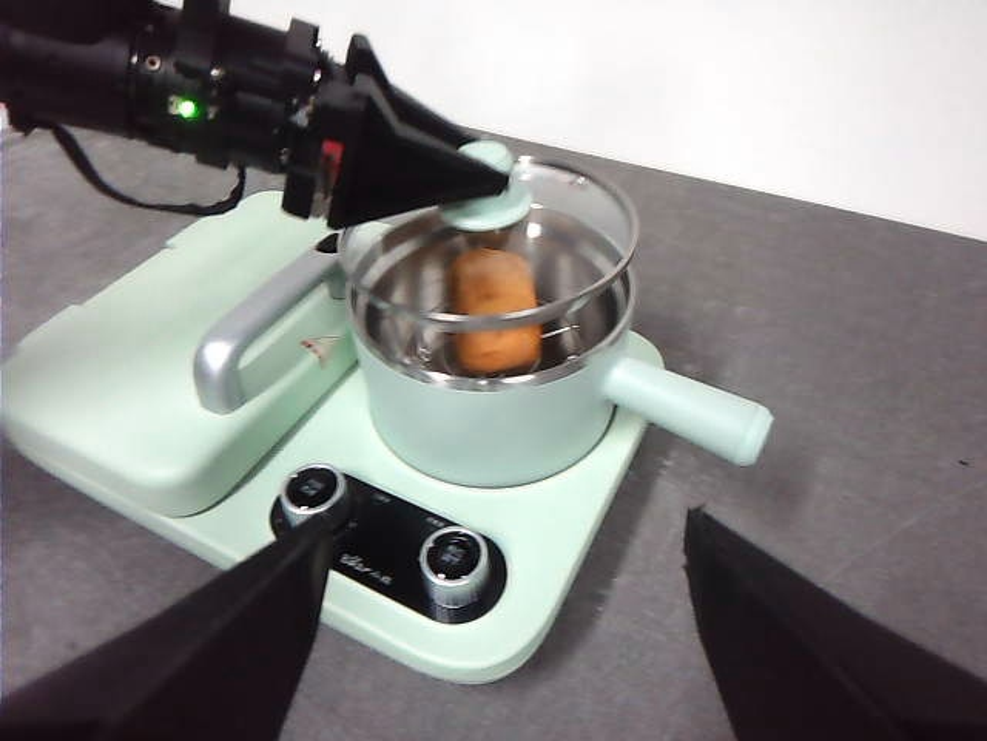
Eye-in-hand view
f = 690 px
Determine whether the gripper is lined up with the potato at <492, 306> to a tolerance of 0.83 inches. True or false?
false
